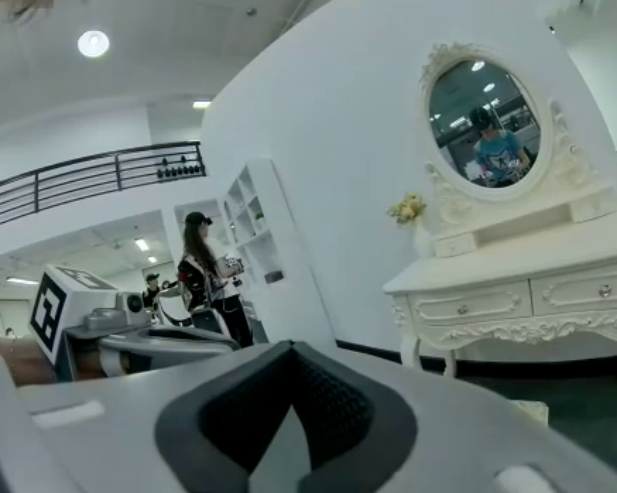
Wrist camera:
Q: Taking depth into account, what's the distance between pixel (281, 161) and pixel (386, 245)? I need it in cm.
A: 117
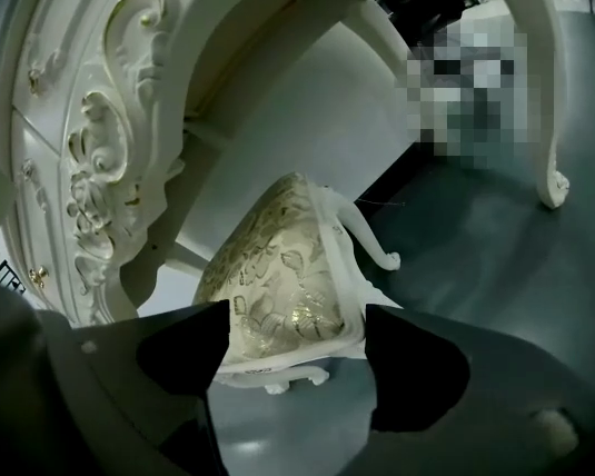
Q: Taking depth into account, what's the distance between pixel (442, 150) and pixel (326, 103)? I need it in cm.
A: 47
